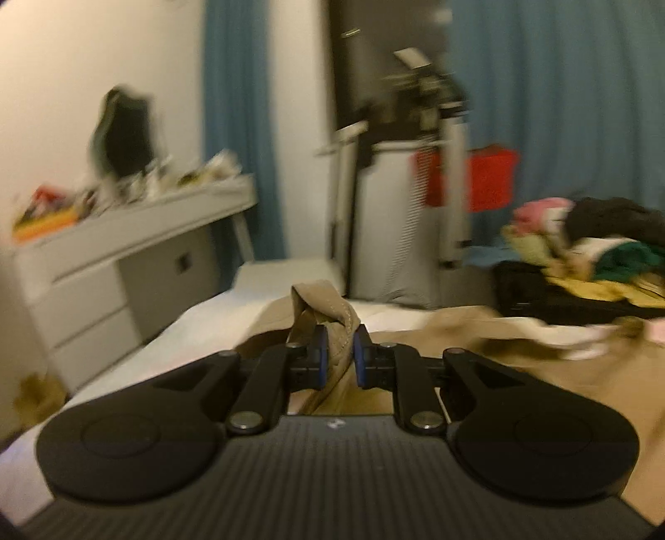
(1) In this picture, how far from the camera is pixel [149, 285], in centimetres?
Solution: 135.2
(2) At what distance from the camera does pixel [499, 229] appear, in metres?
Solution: 1.164
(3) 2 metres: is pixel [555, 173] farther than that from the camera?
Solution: No.
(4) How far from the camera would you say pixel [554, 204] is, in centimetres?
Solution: 89.6
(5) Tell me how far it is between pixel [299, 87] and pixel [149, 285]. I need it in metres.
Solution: 1.290
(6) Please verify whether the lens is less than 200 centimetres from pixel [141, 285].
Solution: Yes.
